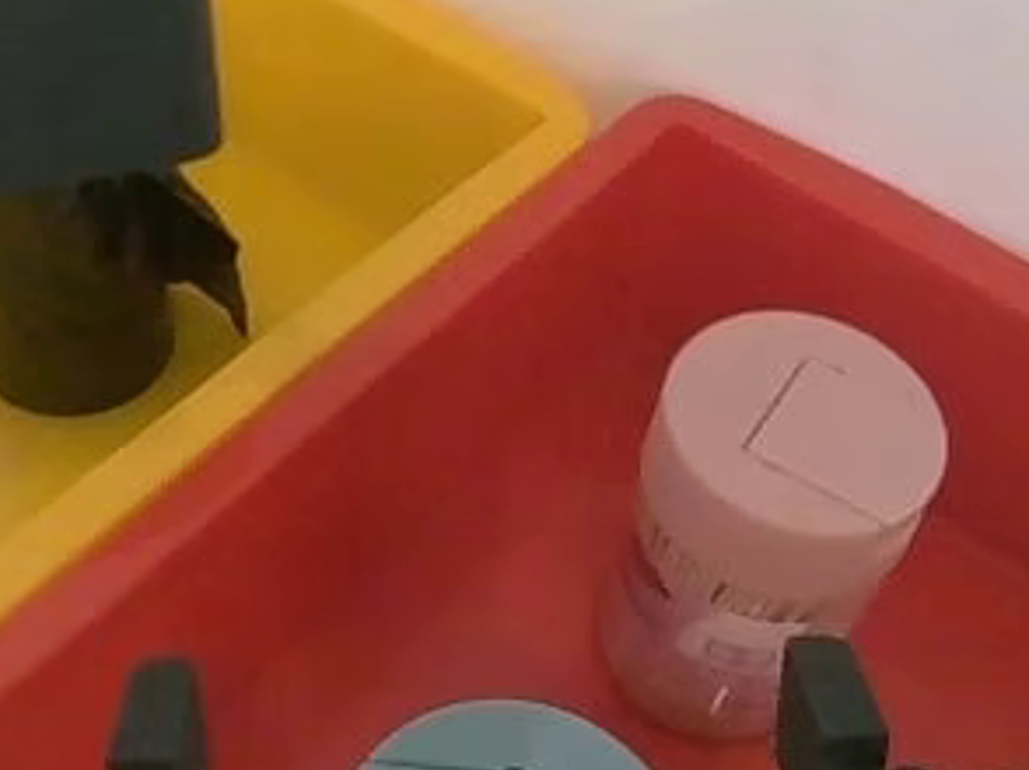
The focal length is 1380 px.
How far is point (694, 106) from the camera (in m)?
0.31
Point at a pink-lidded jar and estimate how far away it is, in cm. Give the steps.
Pixel: (782, 481)
Opposite edges: (638, 485), (893, 570)
Size in pixels = √((893 - 638)² + (570 - 485)²) = 269 px
Real size ≈ 4.6 cm
Depth = focal length · real size / size in pixels = 1380 · 4.6 / 269 = 23.6 cm
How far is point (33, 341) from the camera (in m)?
0.30
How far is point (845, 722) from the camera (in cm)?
15.7
